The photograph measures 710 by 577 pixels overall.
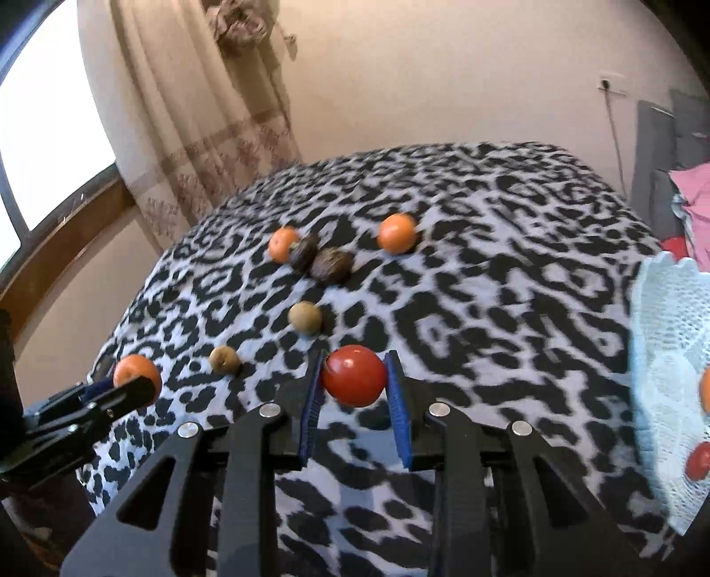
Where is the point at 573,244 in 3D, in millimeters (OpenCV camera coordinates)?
(227, -48, 208)

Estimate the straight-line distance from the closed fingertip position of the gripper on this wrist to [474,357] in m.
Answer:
0.094

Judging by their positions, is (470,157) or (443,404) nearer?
(443,404)

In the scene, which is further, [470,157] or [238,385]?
[470,157]

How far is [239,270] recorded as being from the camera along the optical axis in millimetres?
328

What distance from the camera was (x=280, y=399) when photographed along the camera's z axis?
3.56 inches

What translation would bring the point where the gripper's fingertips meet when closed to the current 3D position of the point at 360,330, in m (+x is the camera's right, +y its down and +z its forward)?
(0.006, -0.005, 0.088)

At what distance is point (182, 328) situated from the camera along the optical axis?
0.283 meters

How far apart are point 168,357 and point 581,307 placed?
41.0cm

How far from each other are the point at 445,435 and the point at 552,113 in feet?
4.190

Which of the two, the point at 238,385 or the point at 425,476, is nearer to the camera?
the point at 425,476

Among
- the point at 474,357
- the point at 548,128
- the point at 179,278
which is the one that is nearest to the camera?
the point at 474,357

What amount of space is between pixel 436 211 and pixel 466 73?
967 mm

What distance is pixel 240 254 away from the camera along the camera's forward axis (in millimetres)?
355

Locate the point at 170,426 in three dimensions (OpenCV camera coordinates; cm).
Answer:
(-16.5, 12.3, 18.5)

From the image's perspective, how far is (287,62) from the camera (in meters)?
0.918

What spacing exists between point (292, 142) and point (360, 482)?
4.622 ft

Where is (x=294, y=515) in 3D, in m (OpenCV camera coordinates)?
(-0.034, 0.135, 0.120)

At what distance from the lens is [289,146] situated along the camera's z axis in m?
1.204

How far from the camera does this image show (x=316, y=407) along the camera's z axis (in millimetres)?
96

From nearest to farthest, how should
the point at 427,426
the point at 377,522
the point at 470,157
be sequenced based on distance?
the point at 427,426
the point at 377,522
the point at 470,157

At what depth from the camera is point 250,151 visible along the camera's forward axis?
0.925m

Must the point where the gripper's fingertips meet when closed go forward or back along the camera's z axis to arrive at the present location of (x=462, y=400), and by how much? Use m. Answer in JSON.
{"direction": "forward", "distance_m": 0.024}

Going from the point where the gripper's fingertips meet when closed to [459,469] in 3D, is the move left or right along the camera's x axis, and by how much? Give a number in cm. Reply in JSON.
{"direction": "right", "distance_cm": 2.5}

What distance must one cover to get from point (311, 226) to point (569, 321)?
30.6cm

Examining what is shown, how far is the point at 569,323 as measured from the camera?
0.160m

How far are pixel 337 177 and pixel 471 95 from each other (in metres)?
0.859
